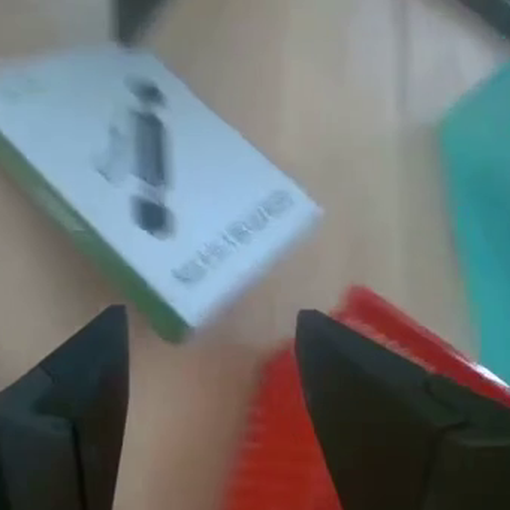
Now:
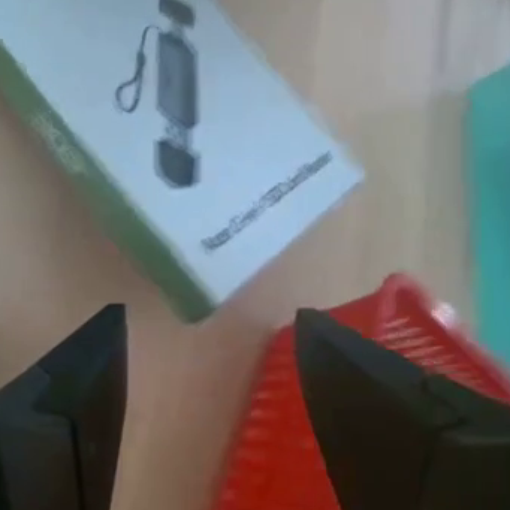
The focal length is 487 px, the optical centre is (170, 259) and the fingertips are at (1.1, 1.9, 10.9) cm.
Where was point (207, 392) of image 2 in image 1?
[208, 409]
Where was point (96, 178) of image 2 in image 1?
[86, 233]
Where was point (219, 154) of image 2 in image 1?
[188, 204]
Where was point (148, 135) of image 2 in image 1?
[125, 194]
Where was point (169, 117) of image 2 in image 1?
[144, 176]
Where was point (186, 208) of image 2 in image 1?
[162, 247]
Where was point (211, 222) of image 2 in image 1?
[183, 259]
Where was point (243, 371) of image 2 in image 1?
[241, 389]
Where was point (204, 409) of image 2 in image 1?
[207, 424]
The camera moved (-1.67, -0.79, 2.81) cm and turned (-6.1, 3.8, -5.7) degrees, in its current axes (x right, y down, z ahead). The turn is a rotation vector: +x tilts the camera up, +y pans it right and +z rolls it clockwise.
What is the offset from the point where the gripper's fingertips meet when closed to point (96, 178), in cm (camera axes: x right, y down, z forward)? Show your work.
Match in image 1: (86, 233)
Lens distortion: small
Without the rotation = (86, 233) rotated by (6.1, -3.8, 5.7) degrees = (57, 170)
Disparity in x = 57 - 96 = -39 px
Pixels from centre = 57 - 170 = -113 px
Depth = (focal length * move right - pixels from centre * move ahead) / disparity = (487 * (-1.67) - (-113) * 2.81) / (-39) = (-813.29 - (-317.53)) / (-39) = -495.76 / (-39) = 12.7 cm
Right of the camera = (x - centre x) * depth / focal length = (96 - 170) * 12.7 / 487 = -1.9 cm
Down from the camera = (y - centre y) * depth / focal length = (178 - 259) * 12.7 / 487 = -2.1 cm
Offset = (right, down, depth) - fingertips = (-1.9, -2.1, 12.7) - (1.1, 1.9, 10.9) = (-3.0, -4.0, 1.8) cm
Would the fingertips close on that exact spot? no
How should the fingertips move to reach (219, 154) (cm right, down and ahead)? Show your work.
Match in image 1: (188, 204)
Lens distortion: small
Without the rotation = (188, 204) rotated by (6.1, -3.8, 5.7) degrees = (164, 151)
Disparity in x = 164 - 219 = -55 px
Pixels from centre = 164 - 170 = -6 px
Depth = (focal length * move right - pixels from centre * move ahead) / disparity = (487 * (-1.67) - (-6) * 2.81) / (-55) = (-813.29 - (-16.86)) / (-55) = -796.43 / (-55) = 14.5 cm
Right of the camera = (x - centre x) * depth / focal length = (219 - 170) * 14.5 / 487 = 1.5 cm
Down from the camera = (y - centre y) * depth / focal length = (154 - 259) * 14.5 / 487 = -3.1 cm
Offset = (right, down, depth) - fingertips = (1.5, -3.1, 14.5) - (1.1, 1.9, 10.9) = (0.4, -5.0, 3.6) cm
Would the fingertips close on that exact spot? no
